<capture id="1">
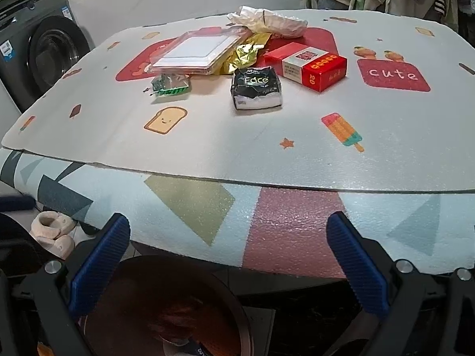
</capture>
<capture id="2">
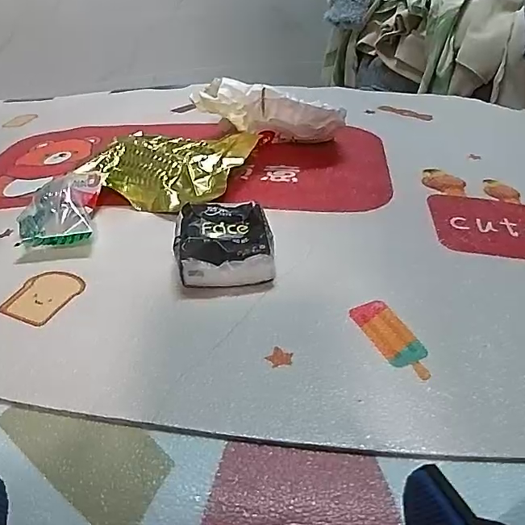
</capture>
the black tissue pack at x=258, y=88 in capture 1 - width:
0.05 meters.
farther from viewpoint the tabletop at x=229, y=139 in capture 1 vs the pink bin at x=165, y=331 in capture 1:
The pink bin.
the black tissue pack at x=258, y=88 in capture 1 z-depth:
0.25 meters.
